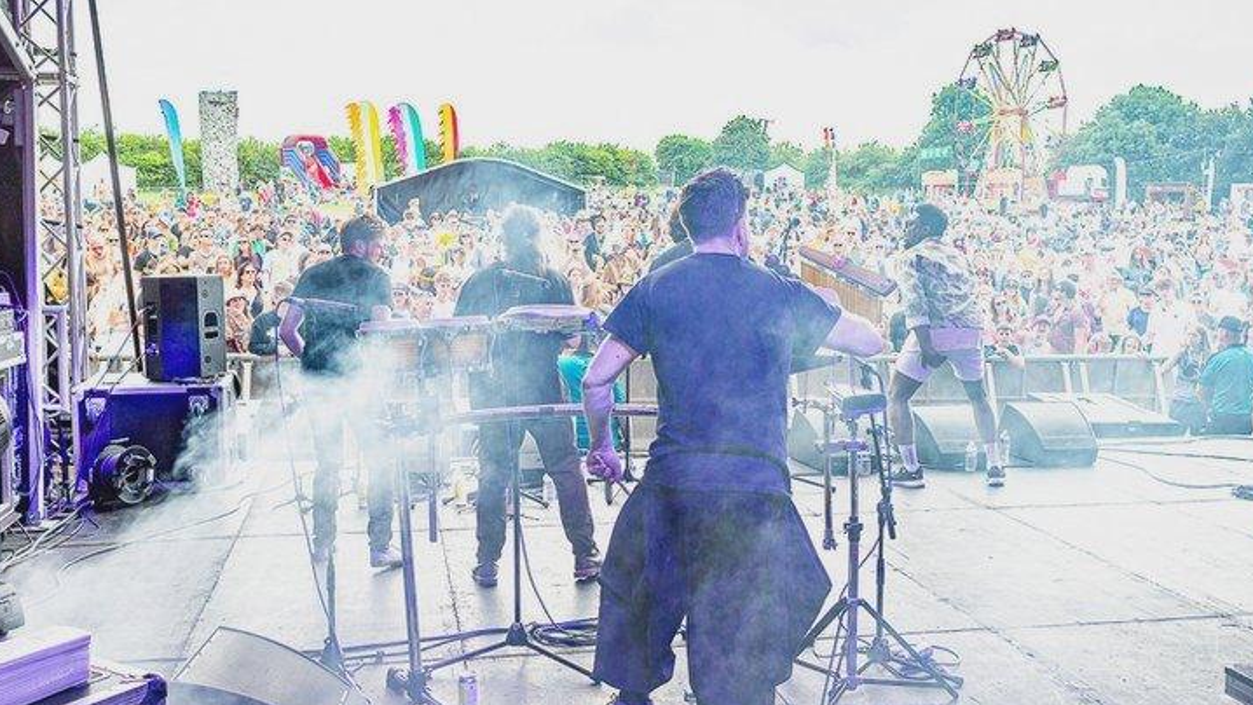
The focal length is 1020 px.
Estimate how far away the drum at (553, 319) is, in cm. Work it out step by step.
Edge pixels: (493, 319), (601, 319)
Real size ~ 39.5 cm
Size in pixels = 601 - 493 = 108 px
Depth = focal length * real size / size in pixels = 1020 * 39.5 / 108 = 373.1 cm
